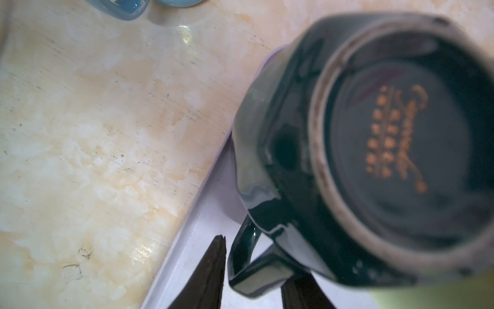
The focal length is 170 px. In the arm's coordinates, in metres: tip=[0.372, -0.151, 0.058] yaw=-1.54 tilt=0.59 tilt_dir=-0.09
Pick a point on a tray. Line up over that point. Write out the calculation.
Tray: pixel (217, 214)
Going straight down, the gripper lands at: (249, 245)
Error right in the image ≈ -0.022 m
Error up in the image ≈ 0.007 m
Image right, in the arm's axes = (cos(yaw), sin(yaw)) = (cos(-1.54), sin(-1.54)) = (0.031, -1.000)
Image up, in the arm's axes = (-sin(yaw), cos(yaw)) = (1.000, 0.031)
Move = error right × image right + error up × image up = -0.022 × (0.031, -1.000) + 0.007 × (1.000, 0.031) = (0.006, 0.022) m
Goal = tip + move = (0.372, -0.151) + (0.006, 0.022) = (0.378, -0.129) m
Distance to move = √(0.006² + 0.022²) = 0.023 m
Lined up to begin with (within 0.02 m)? 0.023 ≥ 0.02, so no
